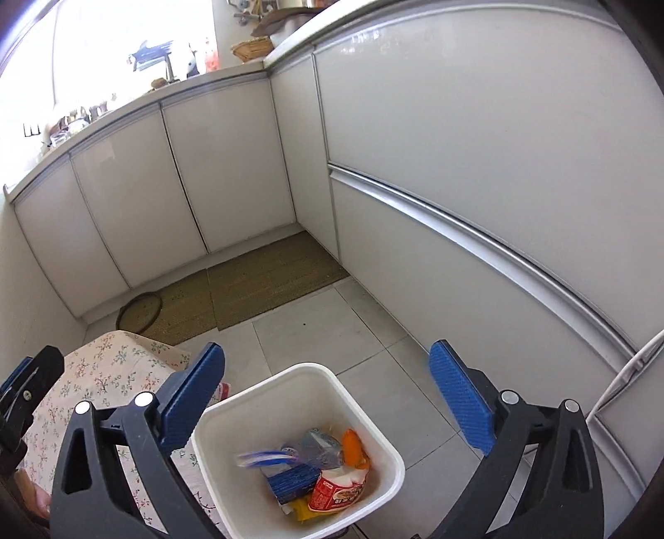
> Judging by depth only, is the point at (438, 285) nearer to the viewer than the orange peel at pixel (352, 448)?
no
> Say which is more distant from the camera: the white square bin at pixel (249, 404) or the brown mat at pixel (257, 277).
Farther: the brown mat
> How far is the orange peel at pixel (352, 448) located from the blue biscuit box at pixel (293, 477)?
I'd say 13.5 centimetres.
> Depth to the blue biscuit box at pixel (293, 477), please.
Close to 33.9 centimetres.
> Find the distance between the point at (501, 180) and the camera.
Roughly 22.8 centimetres.
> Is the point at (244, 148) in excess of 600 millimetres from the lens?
yes
